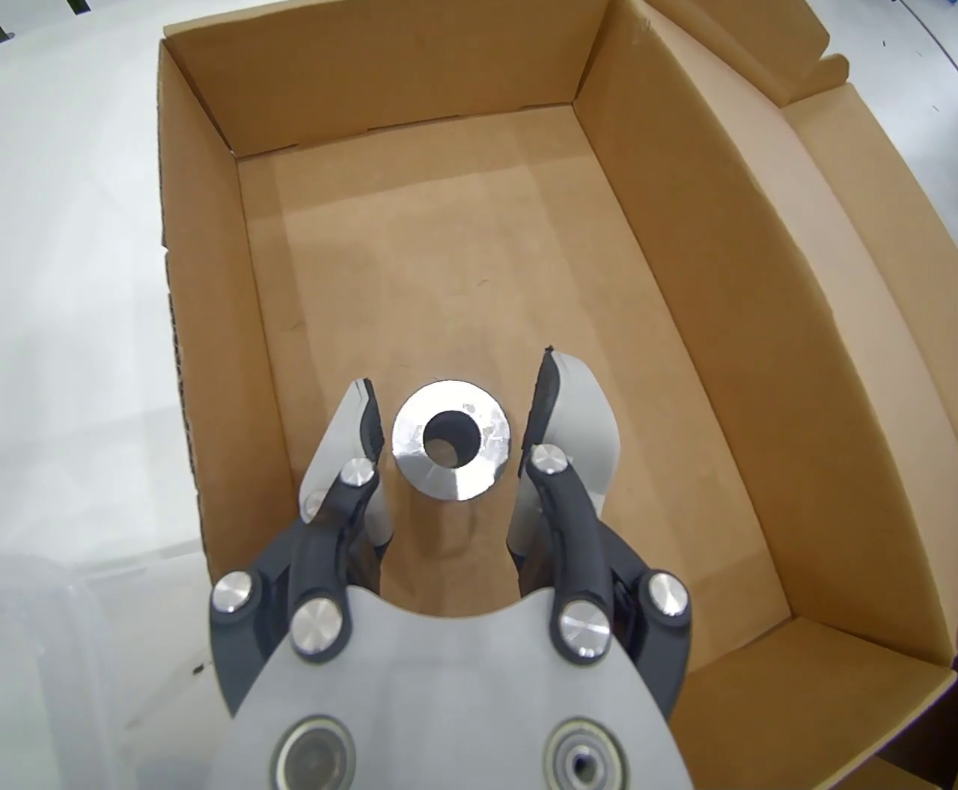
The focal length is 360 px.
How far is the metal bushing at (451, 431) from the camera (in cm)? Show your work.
True span ≈ 3.7 cm
Edge pixels: (451, 380), (451, 500)
Apparent span = 500 − 380 = 120 px
Distance from the camera = focal length × true span ÷ apparent span = 360 × 3.7 ÷ 120 = 11.1 cm
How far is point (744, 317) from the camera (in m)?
0.147
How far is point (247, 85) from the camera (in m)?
0.154
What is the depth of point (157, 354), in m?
0.164
